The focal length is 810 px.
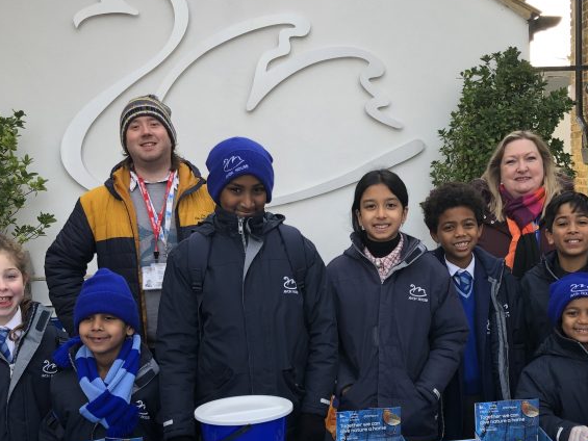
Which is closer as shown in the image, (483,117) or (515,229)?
(515,229)

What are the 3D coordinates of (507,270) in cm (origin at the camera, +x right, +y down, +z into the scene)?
(89, 21, 328)

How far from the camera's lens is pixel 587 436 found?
2.49 metres

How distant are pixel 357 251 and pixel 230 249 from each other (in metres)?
0.49

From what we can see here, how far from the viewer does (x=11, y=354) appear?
3032mm

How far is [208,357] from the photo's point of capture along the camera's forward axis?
2788 mm

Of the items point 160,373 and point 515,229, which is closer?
point 160,373

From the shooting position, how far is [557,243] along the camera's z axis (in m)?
3.33

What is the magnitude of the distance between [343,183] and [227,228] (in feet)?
11.3

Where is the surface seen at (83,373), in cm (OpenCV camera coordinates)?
(-70, 52, 276)

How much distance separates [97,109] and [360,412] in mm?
4188

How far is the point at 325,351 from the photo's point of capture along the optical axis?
2.84 metres

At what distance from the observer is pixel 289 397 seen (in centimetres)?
282

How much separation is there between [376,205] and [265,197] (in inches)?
15.8

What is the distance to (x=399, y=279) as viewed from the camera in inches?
116

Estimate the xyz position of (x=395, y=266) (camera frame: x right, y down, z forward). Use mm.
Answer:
(373, 169, 2930)

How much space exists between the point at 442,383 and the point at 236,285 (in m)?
0.83

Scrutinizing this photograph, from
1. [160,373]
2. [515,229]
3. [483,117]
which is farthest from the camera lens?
[483,117]

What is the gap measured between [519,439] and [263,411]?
85 cm

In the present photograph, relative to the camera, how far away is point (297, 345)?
2837mm

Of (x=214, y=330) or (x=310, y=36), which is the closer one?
(x=214, y=330)

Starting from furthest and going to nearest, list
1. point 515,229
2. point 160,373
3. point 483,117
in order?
1. point 483,117
2. point 515,229
3. point 160,373

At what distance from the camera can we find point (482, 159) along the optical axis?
5827 mm
